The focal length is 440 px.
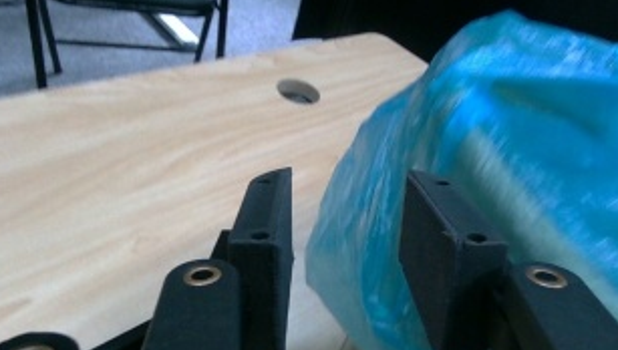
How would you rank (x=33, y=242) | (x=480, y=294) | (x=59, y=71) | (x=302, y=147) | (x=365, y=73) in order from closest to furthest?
(x=480, y=294) → (x=33, y=242) → (x=302, y=147) → (x=365, y=73) → (x=59, y=71)

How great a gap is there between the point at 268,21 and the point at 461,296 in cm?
213.3

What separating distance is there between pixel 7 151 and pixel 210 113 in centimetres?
17.0

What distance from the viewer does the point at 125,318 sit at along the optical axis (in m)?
0.255

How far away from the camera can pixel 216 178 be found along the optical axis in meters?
0.363

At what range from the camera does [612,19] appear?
107.8cm

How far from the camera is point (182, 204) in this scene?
33.3 cm

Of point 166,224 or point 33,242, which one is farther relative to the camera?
point 166,224

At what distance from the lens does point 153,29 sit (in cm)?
170.7

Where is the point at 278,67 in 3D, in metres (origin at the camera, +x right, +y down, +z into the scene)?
(-0.036, -0.128, 0.526)

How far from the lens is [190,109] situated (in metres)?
0.421

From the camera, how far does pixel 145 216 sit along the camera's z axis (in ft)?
1.035

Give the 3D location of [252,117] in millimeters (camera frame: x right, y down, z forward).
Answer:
(-56, -57, 438)

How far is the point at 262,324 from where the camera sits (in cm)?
7.8

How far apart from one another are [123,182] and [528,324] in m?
0.322

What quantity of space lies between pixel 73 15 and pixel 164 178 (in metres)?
1.600

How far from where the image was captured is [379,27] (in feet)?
5.127

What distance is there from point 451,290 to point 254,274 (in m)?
0.035

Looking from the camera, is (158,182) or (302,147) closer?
(158,182)

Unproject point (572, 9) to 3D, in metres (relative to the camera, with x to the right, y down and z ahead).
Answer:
(0.677, -0.426, 1.134)

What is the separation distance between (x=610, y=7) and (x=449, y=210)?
1.284 m

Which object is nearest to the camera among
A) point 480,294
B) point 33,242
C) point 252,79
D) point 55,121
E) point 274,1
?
point 480,294

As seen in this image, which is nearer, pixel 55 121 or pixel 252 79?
pixel 55 121
